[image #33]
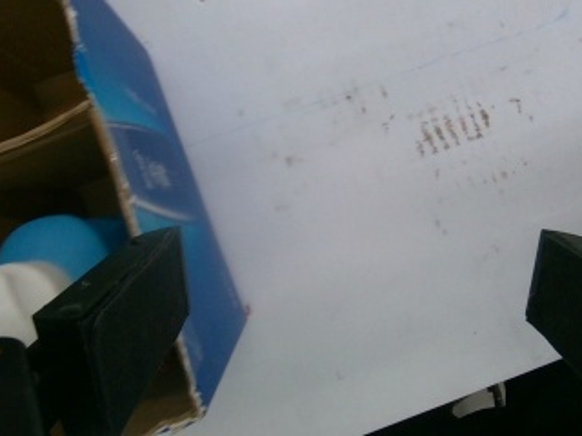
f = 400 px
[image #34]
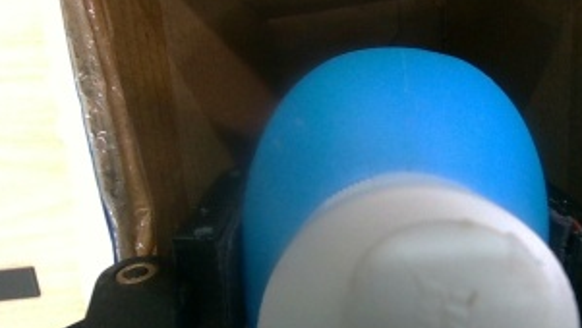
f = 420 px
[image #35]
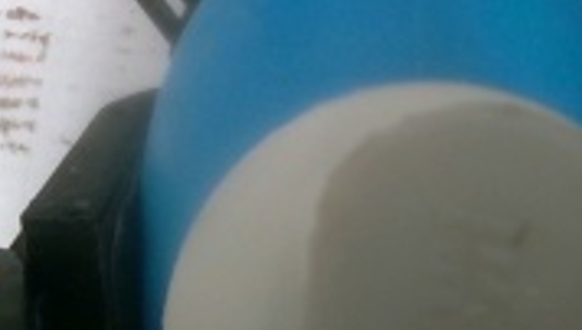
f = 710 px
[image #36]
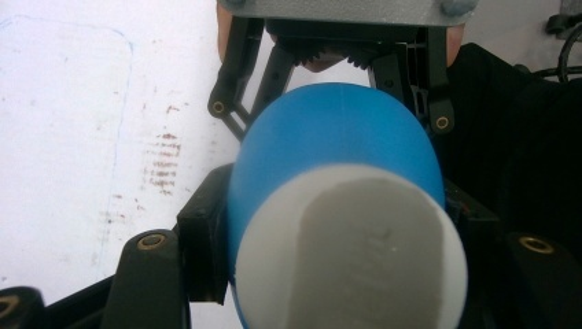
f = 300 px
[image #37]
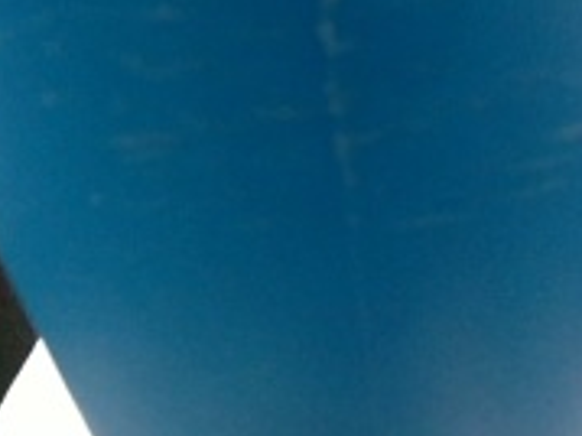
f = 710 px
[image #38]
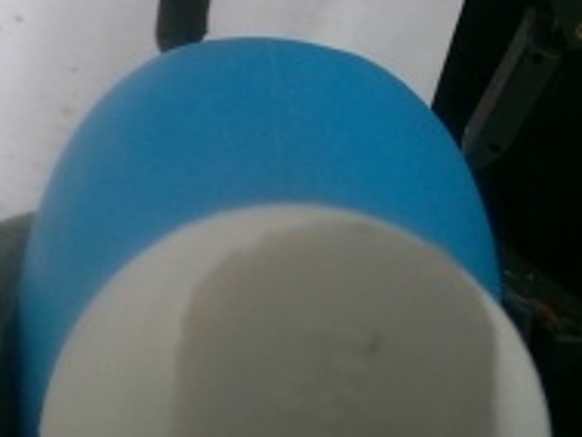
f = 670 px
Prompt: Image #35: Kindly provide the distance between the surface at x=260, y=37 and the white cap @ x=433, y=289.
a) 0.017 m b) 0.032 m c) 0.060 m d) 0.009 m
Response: b

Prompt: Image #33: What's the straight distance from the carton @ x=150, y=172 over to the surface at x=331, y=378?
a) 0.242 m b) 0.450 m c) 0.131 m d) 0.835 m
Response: a

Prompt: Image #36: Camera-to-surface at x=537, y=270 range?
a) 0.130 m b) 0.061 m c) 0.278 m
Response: b

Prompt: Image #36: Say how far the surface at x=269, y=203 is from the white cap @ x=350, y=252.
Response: 0.019 m

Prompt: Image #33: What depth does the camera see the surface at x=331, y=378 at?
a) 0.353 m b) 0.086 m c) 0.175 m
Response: a

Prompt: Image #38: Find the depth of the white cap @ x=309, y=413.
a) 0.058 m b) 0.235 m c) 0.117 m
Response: a

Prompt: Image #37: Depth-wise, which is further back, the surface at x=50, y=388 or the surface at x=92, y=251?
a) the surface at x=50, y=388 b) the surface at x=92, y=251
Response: a

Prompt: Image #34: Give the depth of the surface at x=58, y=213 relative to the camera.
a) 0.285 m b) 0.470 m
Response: a

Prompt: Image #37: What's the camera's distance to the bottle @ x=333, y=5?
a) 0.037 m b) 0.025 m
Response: b

